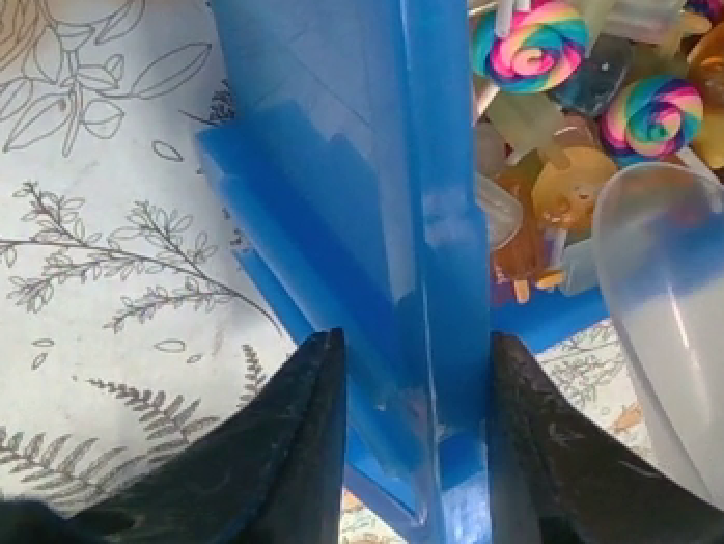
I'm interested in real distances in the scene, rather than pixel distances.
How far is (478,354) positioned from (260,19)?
0.247 feet

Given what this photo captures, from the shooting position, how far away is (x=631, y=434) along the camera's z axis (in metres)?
0.408

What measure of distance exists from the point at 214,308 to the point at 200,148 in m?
0.055

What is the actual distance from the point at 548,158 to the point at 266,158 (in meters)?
0.071

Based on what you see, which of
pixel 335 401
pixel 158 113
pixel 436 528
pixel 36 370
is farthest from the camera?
pixel 36 370

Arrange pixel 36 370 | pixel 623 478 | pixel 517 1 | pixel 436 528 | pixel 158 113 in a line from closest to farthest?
pixel 623 478, pixel 436 528, pixel 517 1, pixel 158 113, pixel 36 370

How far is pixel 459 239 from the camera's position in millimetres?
116

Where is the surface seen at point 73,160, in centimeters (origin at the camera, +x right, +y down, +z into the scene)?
(-6.5, -2.5, 20.7)

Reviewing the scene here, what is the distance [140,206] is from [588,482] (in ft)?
0.530

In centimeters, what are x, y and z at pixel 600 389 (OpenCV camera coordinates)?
(10.1, 5.0, 37.3)

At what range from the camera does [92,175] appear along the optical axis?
0.211 meters

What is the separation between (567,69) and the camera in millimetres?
197

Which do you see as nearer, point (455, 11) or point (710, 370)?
point (455, 11)

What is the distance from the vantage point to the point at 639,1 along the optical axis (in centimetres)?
19.7

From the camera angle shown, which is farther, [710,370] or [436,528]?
[710,370]

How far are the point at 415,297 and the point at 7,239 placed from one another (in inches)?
5.00

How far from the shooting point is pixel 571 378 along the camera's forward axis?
35.8 cm

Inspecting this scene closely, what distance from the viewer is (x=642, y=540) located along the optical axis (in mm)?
68

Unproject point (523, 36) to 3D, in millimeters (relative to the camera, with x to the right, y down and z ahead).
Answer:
(34, -50, 185)

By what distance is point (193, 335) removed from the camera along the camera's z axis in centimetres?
25.2

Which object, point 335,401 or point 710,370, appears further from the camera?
point 710,370

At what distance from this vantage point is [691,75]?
0.215 metres

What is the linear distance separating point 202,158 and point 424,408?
0.100 meters
